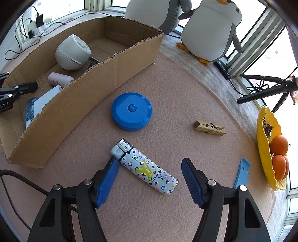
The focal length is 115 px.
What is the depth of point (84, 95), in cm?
9.8
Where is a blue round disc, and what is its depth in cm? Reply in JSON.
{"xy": [131, 112], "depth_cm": 13.2}
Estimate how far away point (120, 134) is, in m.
0.134
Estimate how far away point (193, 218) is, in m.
0.113
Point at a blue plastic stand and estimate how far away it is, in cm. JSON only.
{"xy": [242, 173], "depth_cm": 14.8}
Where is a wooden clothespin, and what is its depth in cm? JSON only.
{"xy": [208, 127], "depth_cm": 15.2}
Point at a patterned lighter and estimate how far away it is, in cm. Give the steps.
Pixel: (145, 169)
Opposite edges: (137, 176), (150, 159)
Apparent size = √((150 − 137)² + (176 − 159)²) = 21 px
True size ≈ 2.3 cm
Distance = focal length × true size / apparent size = 115 × 2.3 / 21 = 12.6 cm
